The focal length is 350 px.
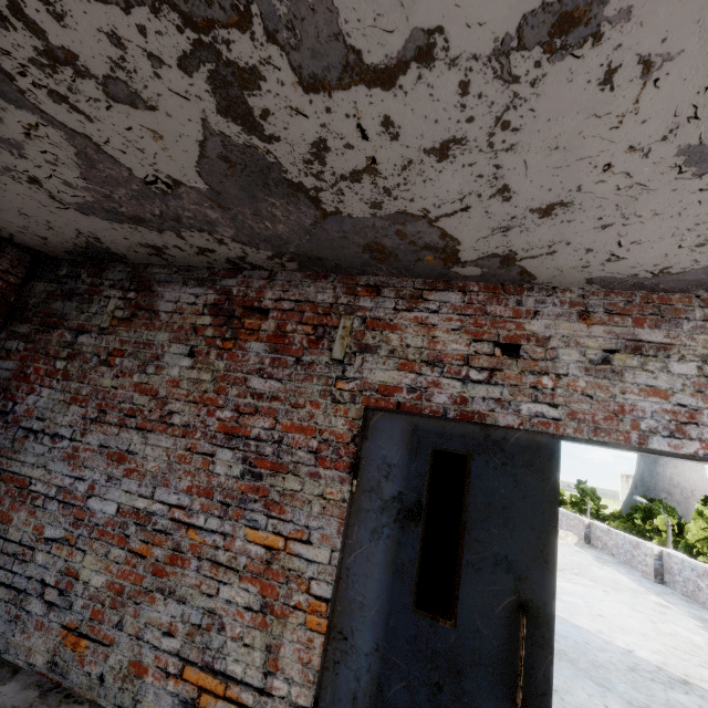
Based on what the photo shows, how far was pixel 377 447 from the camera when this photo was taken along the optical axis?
2.36 meters

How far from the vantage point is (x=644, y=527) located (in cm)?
3716

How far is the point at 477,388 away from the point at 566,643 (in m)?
4.49

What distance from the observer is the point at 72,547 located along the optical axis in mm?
2686

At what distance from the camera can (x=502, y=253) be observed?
2182mm

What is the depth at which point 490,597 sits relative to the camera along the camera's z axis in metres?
1.88

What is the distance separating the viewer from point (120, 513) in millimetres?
2676

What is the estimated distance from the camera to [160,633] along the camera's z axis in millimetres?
2363

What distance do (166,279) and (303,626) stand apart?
2.94 m

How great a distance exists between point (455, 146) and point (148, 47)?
1245 millimetres

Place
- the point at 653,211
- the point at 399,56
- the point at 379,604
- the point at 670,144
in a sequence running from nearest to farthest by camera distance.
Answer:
the point at 399,56 → the point at 670,144 → the point at 653,211 → the point at 379,604

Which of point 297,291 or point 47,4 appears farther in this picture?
point 297,291

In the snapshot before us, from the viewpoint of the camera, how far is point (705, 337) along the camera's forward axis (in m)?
2.14

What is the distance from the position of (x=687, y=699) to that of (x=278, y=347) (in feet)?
18.3

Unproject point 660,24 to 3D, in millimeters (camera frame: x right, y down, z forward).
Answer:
(869, -932, 1002)

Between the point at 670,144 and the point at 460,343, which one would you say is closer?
the point at 670,144

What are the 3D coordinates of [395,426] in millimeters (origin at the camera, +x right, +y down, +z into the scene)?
(276, 483, 2357)

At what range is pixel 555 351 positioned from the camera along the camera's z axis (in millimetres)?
2312

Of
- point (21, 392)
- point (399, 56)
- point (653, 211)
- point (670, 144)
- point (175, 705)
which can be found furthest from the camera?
point (21, 392)

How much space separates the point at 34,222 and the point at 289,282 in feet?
7.14

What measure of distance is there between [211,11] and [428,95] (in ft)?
2.57

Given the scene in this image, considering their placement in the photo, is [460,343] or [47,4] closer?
[47,4]

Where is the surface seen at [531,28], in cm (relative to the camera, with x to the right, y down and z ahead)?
(53, -98, 106)
